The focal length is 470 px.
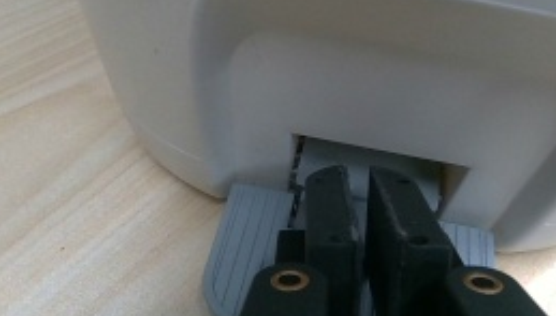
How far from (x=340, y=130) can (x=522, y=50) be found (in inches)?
1.62

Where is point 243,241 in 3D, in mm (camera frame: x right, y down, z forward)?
(-7, 17, 97)

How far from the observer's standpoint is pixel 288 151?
109mm

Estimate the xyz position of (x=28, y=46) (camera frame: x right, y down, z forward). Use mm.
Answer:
(-86, -39, 171)

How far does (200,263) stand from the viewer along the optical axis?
120 mm

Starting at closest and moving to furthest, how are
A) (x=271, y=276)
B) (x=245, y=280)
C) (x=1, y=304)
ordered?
(x=271, y=276) → (x=245, y=280) → (x=1, y=304)

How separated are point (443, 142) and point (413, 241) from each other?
0.035m

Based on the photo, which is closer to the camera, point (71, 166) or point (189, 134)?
point (189, 134)

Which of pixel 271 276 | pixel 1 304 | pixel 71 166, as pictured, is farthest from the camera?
pixel 71 166

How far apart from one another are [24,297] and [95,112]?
6.1 cm

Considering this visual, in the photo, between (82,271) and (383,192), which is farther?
(82,271)

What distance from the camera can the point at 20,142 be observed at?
0.143 metres

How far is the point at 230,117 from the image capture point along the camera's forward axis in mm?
103

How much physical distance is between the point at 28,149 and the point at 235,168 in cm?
7.0

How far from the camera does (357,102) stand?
94 mm

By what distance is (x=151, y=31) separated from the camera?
0.085 metres

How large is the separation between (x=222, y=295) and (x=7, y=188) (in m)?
0.079

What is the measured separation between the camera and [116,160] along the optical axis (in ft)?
0.459

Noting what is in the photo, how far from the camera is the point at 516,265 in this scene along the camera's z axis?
121 mm

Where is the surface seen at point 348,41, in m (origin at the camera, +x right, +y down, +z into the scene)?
(0.012, -0.020, 0.081)

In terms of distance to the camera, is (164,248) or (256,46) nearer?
(256,46)

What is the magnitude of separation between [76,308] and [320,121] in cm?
7.2

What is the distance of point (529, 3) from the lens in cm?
6.1
